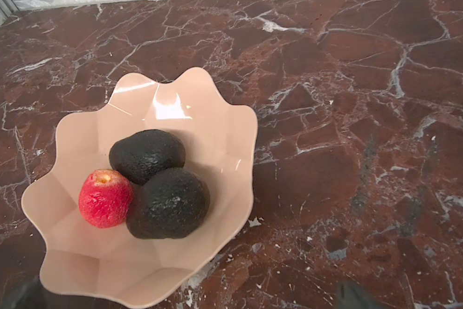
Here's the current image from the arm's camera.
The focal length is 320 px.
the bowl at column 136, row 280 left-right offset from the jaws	40 mm to the left
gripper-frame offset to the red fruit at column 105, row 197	77 mm to the left / 122 mm down / 186 mm forward
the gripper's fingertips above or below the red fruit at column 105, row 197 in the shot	below
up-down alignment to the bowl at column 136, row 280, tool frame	159 mm down
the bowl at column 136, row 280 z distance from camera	278 mm
